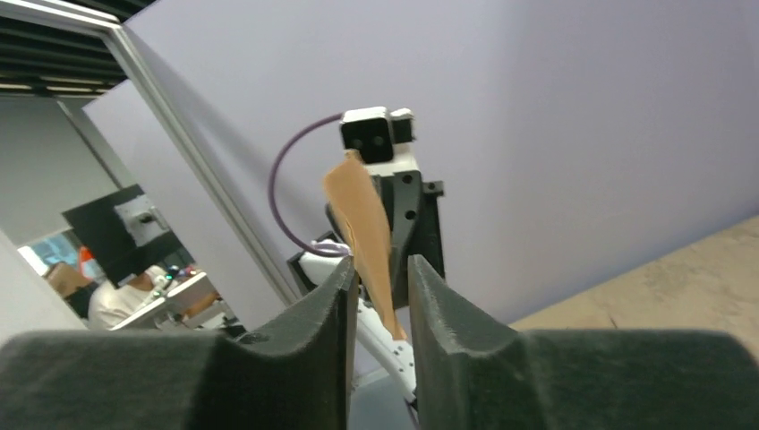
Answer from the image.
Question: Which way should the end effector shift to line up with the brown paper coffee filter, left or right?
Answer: Left.

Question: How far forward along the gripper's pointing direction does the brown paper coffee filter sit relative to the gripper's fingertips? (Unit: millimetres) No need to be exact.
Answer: Approximately 47 millimeters.

